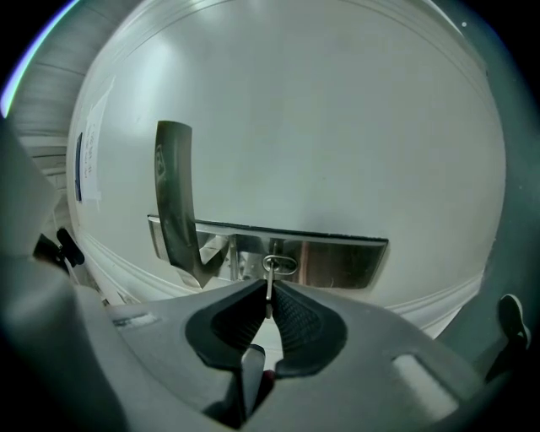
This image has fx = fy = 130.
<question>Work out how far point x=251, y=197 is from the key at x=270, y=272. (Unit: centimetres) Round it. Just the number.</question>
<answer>8</answer>
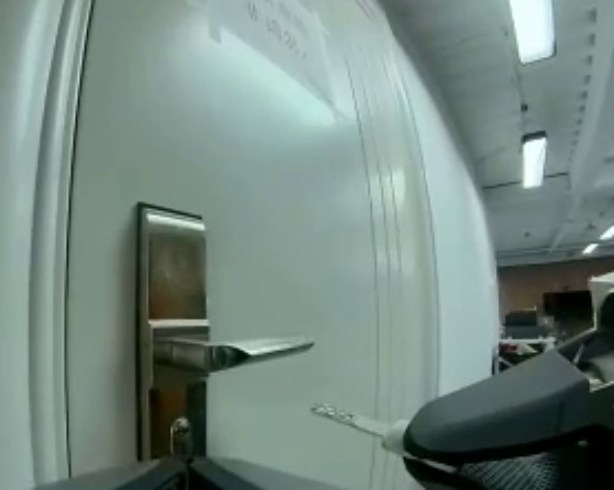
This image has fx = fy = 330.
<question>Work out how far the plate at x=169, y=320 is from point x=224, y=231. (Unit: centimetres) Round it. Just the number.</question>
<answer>12</answer>
